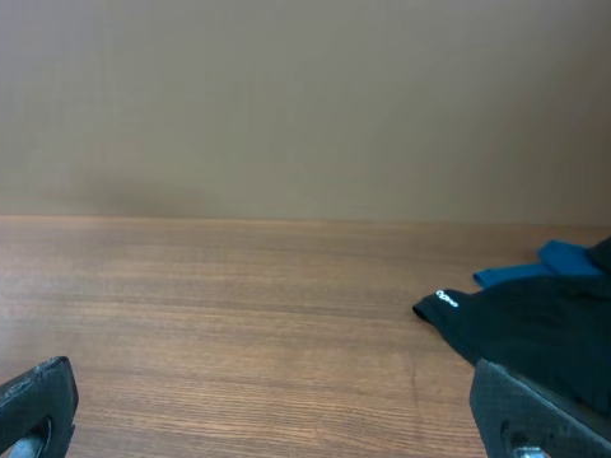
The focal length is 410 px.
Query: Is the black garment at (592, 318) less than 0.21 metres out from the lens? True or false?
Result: false
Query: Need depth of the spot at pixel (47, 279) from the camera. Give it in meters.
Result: 0.480 metres
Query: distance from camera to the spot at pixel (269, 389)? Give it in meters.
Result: 0.333 metres
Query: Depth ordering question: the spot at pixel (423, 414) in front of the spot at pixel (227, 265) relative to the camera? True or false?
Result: true
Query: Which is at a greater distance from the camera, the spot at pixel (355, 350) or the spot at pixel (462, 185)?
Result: the spot at pixel (462, 185)
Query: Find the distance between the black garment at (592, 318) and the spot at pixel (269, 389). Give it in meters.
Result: 0.309 metres
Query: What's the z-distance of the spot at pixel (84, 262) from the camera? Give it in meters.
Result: 0.518 metres
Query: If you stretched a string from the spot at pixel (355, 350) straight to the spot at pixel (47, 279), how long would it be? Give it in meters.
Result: 0.375 metres
